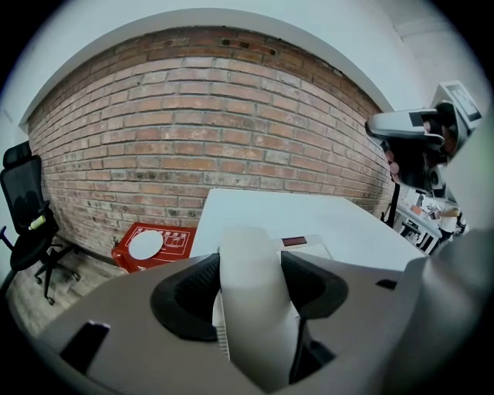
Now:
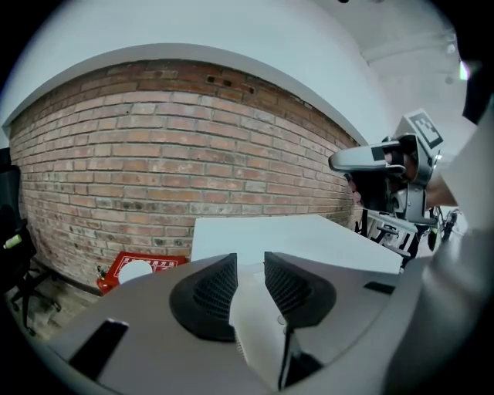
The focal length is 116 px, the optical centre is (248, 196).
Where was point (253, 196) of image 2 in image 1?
[274, 168]
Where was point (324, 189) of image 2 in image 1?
[353, 169]
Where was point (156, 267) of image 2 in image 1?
[167, 238]
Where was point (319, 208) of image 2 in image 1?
[346, 191]
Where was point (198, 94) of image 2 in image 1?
[212, 57]
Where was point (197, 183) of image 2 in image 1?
[212, 150]
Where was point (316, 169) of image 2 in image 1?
[346, 145]
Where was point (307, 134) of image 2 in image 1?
[338, 104]
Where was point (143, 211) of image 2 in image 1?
[156, 181]
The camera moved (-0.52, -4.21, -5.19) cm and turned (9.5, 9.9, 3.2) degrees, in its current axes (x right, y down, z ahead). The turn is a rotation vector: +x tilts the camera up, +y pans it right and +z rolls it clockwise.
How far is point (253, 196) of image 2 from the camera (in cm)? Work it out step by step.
Same point in image 1: (274, 168)
Lens distortion: small
Corrected for the turn = (274, 168) rotated by (-9.5, -9.9, -3.2) degrees = (252, 187)
Disparity in y = 187 - 196 = -9 px, too small to triangulate
Depth by eye: about 57.8 cm
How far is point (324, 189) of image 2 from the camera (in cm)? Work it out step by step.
Same point in image 1: (353, 169)
Lens distortion: too large to triangulate
Depth by eye: about 76.9 cm
